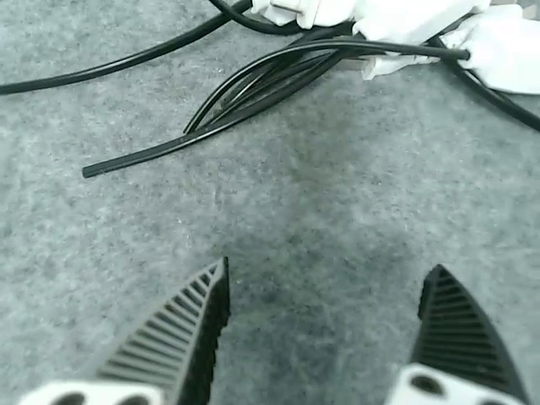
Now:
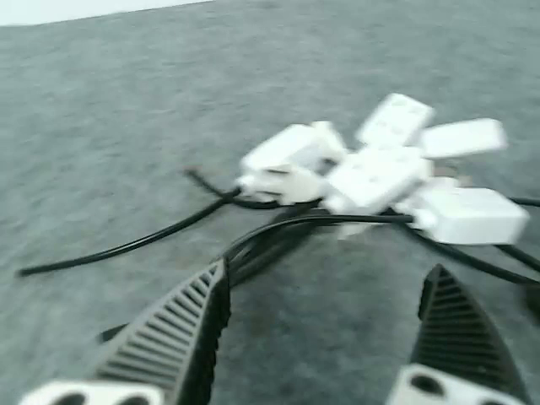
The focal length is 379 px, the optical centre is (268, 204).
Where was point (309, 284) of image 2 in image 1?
[325, 130]
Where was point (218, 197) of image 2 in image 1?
[218, 14]
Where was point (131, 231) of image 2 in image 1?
[110, 50]
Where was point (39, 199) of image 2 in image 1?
out of view
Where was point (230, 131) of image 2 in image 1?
out of view
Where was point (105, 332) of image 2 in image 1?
[87, 166]
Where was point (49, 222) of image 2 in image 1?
[8, 33]
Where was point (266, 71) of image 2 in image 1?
out of view
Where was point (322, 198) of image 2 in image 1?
[352, 24]
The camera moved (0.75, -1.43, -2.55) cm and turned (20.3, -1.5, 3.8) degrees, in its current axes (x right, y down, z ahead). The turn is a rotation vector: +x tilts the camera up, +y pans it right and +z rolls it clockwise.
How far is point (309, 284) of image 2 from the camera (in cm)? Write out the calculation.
Match in image 1: (325, 130)
Lens distortion: small
Without the rotation = (325, 130) rotated by (-20.3, 1.5, -3.8) degrees = (334, 262)
Disparity in x = 334 - 309 = 25 px
Pixels from centre = 334 - 268 = 66 px
Depth = (focal length * move right - pixels from centre * move ahead) / disparity = (379 * 0.75 - 66 * (-2.55)) / 25 = (284.25 - (-168.3)) / 25 = 452.55 / 25 = 18.1 cm
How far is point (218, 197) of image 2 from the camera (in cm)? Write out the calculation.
Match in image 1: (218, 14)
Lens distortion: small
Without the rotation = (218, 14) rotated by (-20.3, 1.5, -3.8) degrees = (226, 165)
Disparity in y = 165 - 197 = -32 px
Pixels from centre = 165 - 204 = -39 px
Depth = (focal length * move down - pixels from centre * move ahead) / disparity = (379 * (-1.43) - (-39) * (-2.55)) / (-32) = (-541.97 - 99.45) / (-32) = -641.42 / (-32) = 20.0 cm
